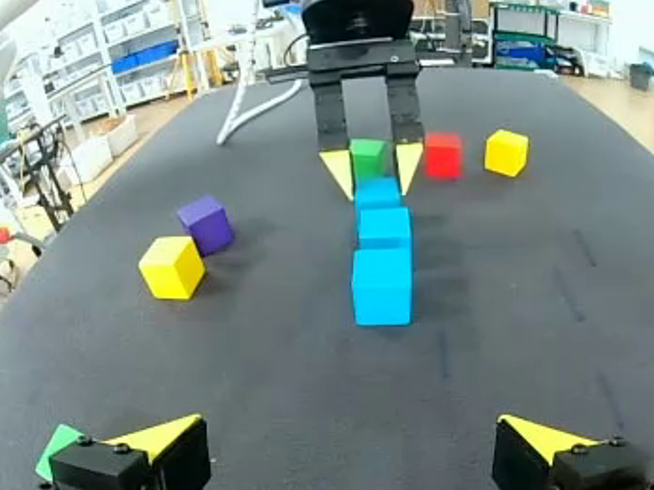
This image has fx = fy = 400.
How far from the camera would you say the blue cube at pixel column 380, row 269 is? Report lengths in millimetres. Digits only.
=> 206
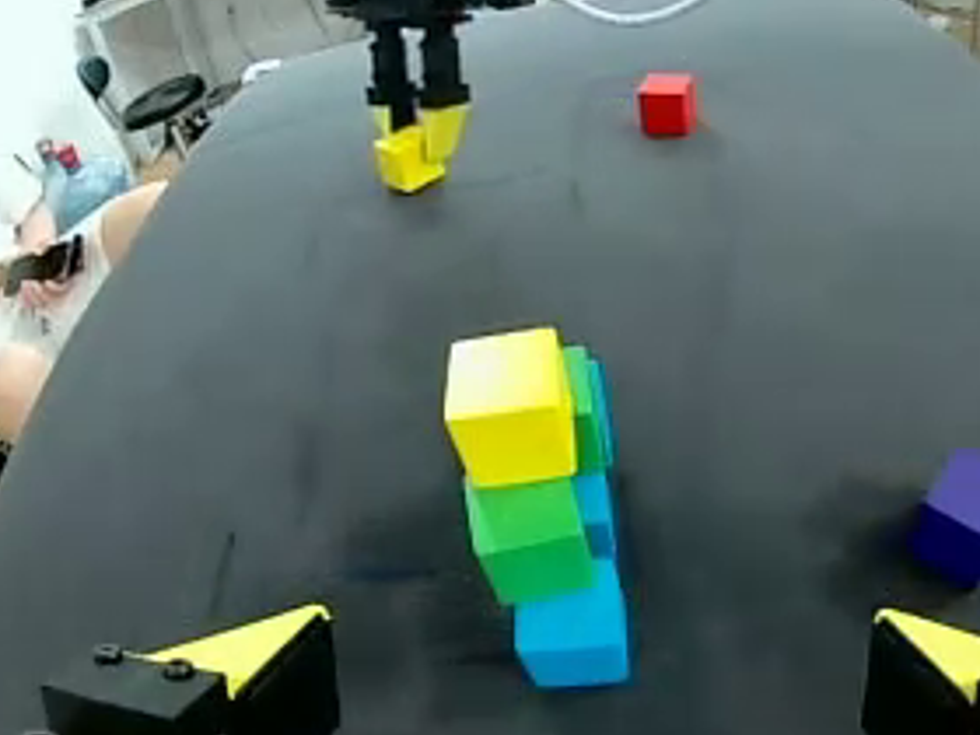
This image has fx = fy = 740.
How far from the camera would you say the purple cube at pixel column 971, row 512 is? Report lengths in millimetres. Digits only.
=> 210
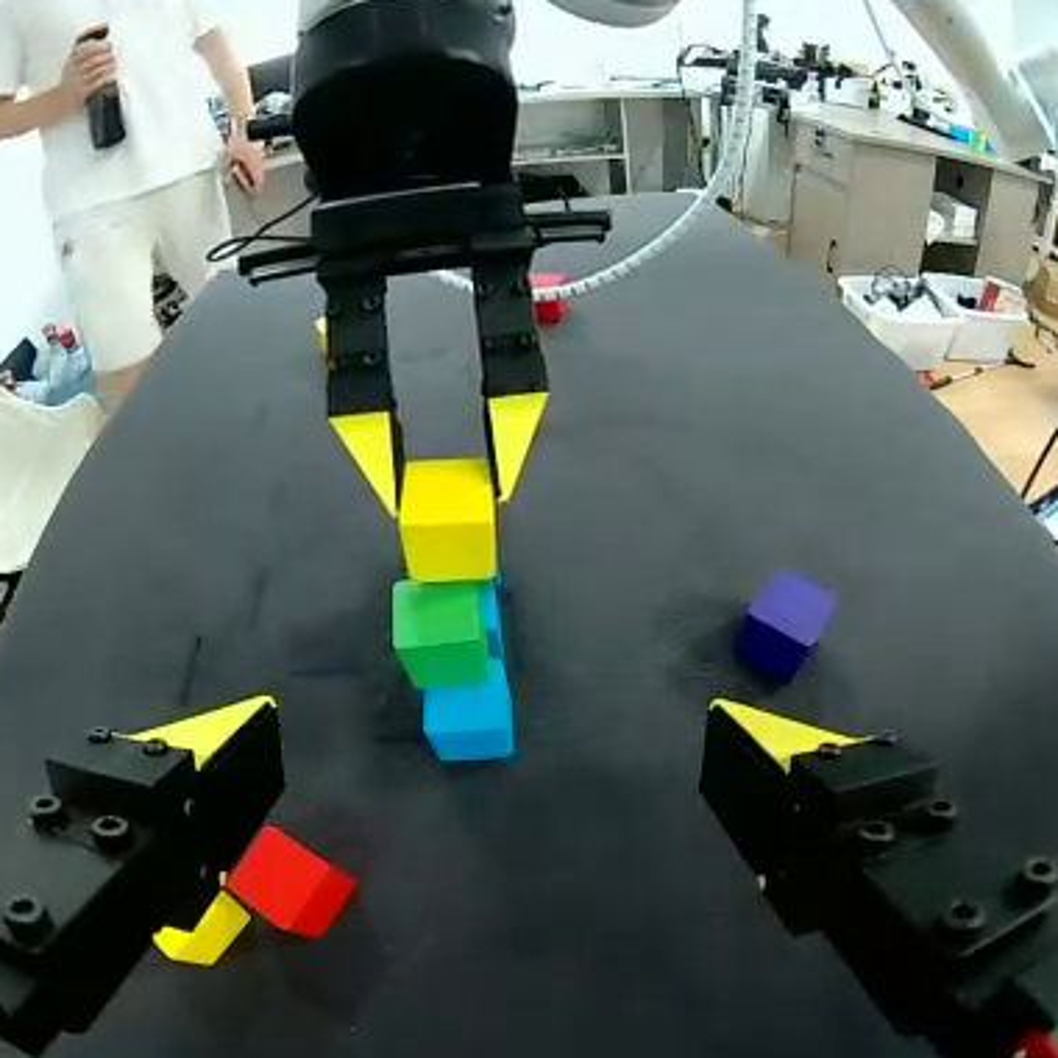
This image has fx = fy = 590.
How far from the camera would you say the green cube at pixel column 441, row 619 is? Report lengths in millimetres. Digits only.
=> 200
